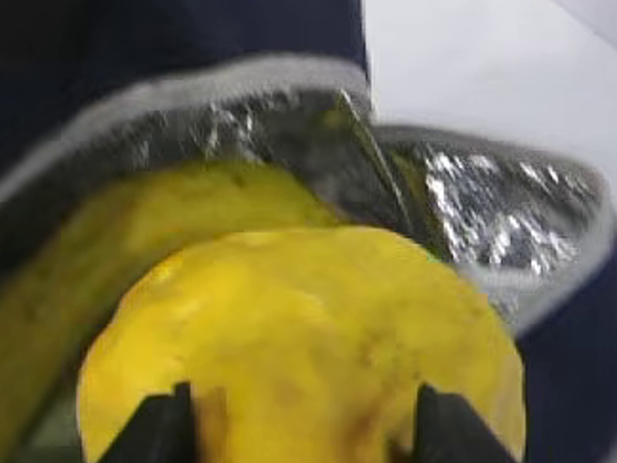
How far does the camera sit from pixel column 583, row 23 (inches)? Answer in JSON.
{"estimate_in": 20.9}
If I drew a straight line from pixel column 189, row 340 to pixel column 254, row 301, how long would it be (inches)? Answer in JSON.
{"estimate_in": 0.4}
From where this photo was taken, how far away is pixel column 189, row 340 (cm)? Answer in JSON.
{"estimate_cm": 13.1}
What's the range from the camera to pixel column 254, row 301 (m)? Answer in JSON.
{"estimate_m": 0.132}
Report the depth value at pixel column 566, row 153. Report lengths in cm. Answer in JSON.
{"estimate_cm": 49.2}
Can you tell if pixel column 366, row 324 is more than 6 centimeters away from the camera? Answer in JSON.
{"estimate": true}
